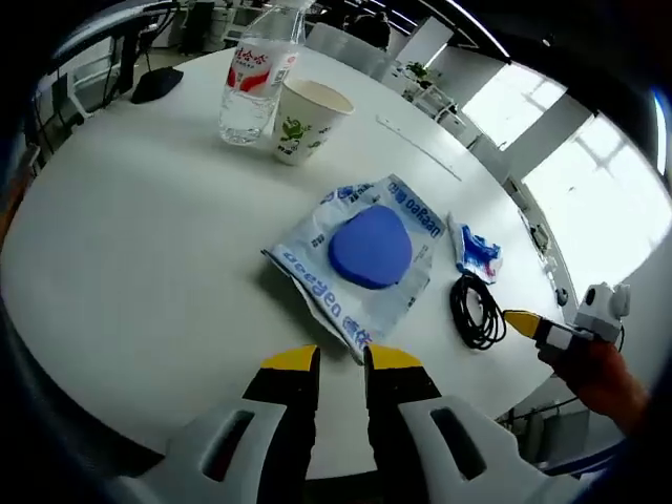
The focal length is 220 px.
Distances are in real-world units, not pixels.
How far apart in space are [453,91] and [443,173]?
16.478 feet

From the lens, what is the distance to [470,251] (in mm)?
318

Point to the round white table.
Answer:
(137, 243)

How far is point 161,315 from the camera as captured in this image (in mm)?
99

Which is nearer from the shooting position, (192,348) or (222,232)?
(192,348)

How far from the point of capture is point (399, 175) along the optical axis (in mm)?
334

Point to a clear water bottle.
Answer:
(258, 74)

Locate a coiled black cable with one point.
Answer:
(478,314)

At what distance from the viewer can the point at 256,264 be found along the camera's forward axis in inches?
5.96

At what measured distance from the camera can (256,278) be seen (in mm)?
146

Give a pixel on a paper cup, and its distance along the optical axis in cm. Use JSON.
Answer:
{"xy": [305, 121], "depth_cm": 17.1}

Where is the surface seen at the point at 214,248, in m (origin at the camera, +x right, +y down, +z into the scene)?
(-0.091, -0.001, 0.140)

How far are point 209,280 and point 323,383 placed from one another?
0.339ft

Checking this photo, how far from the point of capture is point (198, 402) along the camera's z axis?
86mm

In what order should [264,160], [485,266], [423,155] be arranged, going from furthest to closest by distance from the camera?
1. [423,155]
2. [485,266]
3. [264,160]

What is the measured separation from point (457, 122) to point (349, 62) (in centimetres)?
279.2

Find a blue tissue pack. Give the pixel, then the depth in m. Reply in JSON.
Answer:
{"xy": [476, 254], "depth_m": 0.326}

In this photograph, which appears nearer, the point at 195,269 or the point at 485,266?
the point at 195,269

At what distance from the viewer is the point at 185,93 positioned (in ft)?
0.635

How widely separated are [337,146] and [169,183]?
0.724ft

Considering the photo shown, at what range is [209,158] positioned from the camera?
0.172 m

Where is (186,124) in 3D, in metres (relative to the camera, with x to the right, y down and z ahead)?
(-0.176, -0.142, 0.174)

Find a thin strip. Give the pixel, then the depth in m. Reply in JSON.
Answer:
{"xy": [422, 147], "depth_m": 0.495}
